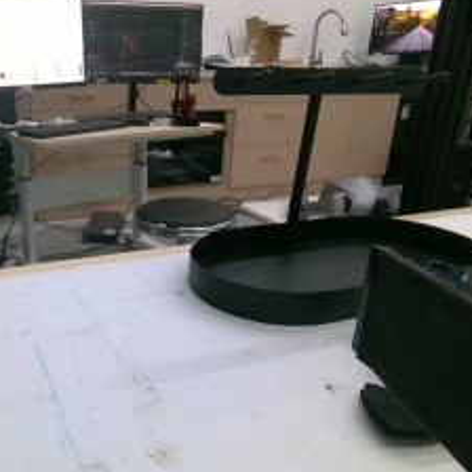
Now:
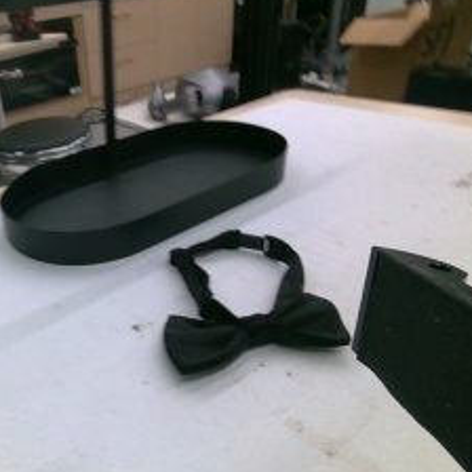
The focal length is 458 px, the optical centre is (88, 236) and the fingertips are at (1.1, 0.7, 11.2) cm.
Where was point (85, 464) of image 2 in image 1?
out of view
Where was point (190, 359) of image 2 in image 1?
[401, 425]
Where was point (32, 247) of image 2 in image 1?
[218, 297]
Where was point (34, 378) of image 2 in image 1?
[231, 406]
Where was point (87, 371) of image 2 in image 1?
[283, 413]
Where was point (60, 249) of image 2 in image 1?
[246, 304]
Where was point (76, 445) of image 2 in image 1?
out of view
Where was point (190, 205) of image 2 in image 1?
[378, 292]
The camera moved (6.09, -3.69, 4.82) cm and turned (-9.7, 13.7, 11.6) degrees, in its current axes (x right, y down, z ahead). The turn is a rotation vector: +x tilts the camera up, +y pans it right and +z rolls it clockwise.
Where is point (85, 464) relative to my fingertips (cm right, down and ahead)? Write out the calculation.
Match in image 1: out of view, so can't triangulate
Depth by eye ≈ 20.2 cm
Right of the camera = (x − centre x) × depth ÷ focal length = (85 − 88) × 20.2 ÷ 458 = -0.1 cm
Down from the camera = (y − centre y) × depth ÷ focal length = (464 − 236) × 20.2 ÷ 458 = 10.1 cm
From the fingertips = (right, down, depth) − fingertips = (-0.1, 10.1, 20.2) − (1.1, 0.7, 11.2) = (-1.2, 9.4, 9.0) cm
If I closed now, would that point be between the fingertips? no
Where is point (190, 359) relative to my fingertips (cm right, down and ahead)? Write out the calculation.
Match in image 1: (401, 425)
Lens distortion: small
With the camera's turn undone = (401, 425) rotated by (9.7, -13.7, -11.6) degrees = (271, 278)
Shift in x = 271 − 190 = 81 px
Pixels from centre = 271 − 88 = 183 px
Depth = (focal length × move right − pixels from centre × move ahead) ÷ shift = (458 × 6.09 − 183 × 4.82) ÷ 81 = (2789.22 − 882.06) ÷ 81 = 1907.16 ÷ 81 = 23.5 cm
Right of the camera = (x − centre x) × depth ÷ focal length = (190 − 88) × 23.5 ÷ 458 = 5.2 cm
Down from the camera = (y − centre y) × depth ÷ focal length = (359 − 236) × 23.5 ÷ 458 = 6.3 cm
From the fingertips = (right, down, depth) − fingertips = (5.2, 6.3, 23.5) − (1.1, 0.7, 11.2) = (4.1, 5.6, 12.3) cm
If I closed now, would that point be between the fingertips? no
